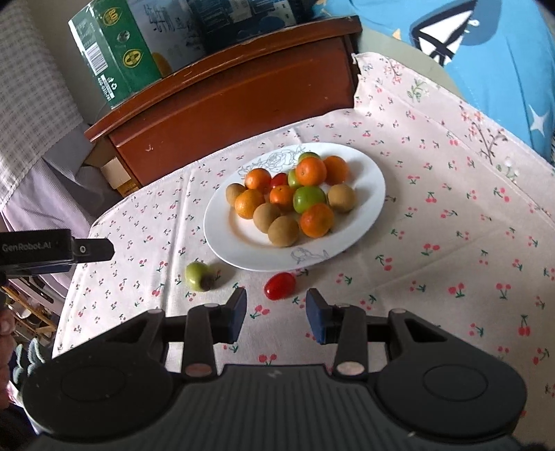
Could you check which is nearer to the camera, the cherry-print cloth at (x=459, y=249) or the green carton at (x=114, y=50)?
the cherry-print cloth
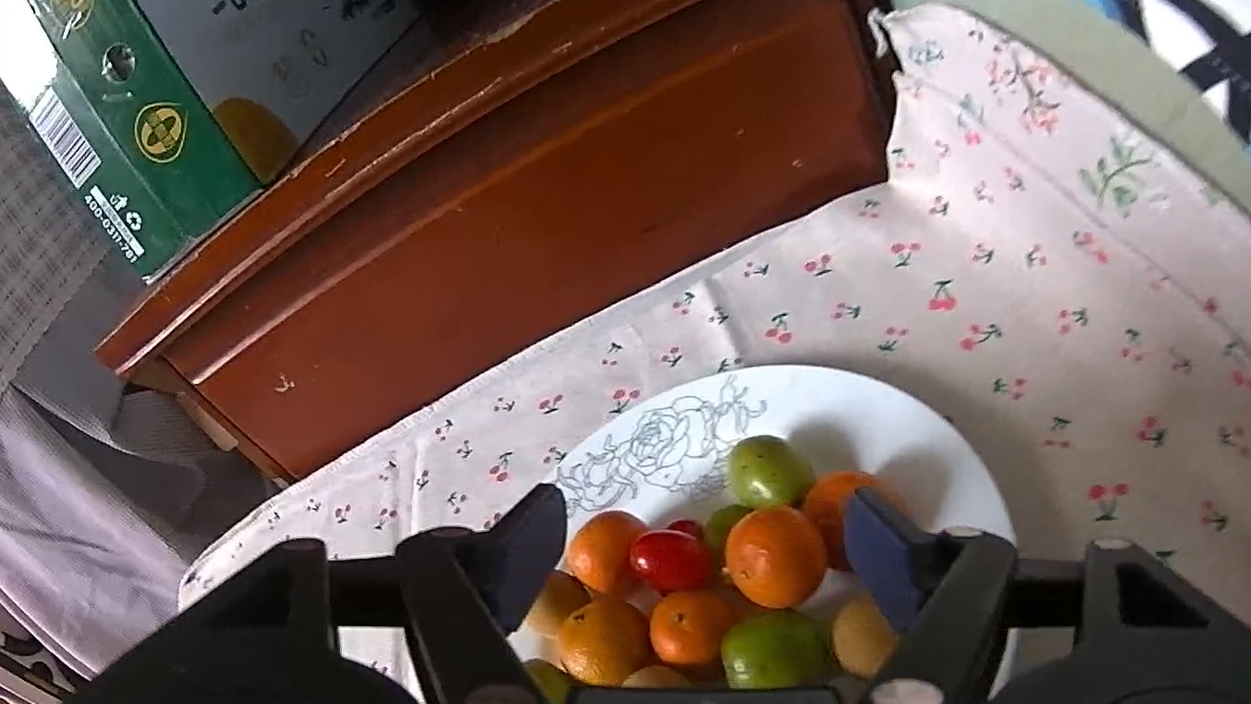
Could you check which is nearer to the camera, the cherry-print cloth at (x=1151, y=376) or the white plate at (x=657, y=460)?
the cherry-print cloth
